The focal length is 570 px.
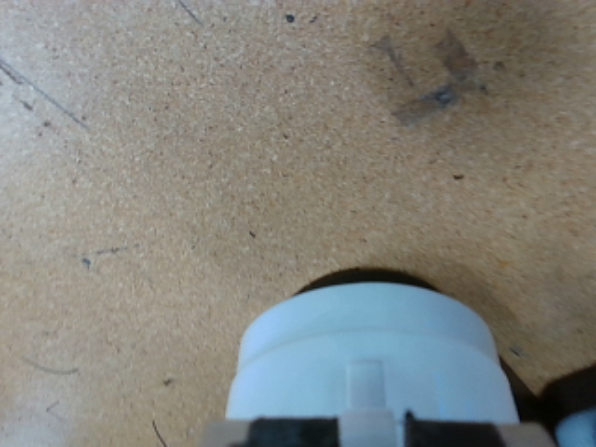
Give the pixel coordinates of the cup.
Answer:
(373, 362)

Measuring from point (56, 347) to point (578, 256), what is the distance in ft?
1.132

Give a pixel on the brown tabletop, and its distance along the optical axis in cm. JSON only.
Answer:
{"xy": [187, 168], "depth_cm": 30.6}

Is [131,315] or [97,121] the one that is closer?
[97,121]

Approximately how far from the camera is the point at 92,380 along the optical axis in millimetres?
421

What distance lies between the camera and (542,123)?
0.932ft

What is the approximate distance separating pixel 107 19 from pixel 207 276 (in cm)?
15.9

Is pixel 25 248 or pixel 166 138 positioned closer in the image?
pixel 166 138

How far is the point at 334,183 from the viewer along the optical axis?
0.309 metres

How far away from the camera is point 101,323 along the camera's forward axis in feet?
1.256

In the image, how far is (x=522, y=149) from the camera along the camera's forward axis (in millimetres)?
293

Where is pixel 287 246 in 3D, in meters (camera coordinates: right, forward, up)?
(-0.012, 0.337, -0.014)

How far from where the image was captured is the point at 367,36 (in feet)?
0.856

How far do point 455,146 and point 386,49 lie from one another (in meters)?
0.064

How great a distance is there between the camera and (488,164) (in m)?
0.299

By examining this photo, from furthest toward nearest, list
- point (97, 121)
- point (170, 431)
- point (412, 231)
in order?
point (170, 431)
point (412, 231)
point (97, 121)

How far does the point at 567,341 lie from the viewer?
378 mm

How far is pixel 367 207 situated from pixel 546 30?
12.3cm

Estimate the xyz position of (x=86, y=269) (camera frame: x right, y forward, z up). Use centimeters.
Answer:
(-13.6, 35.3, -2.9)
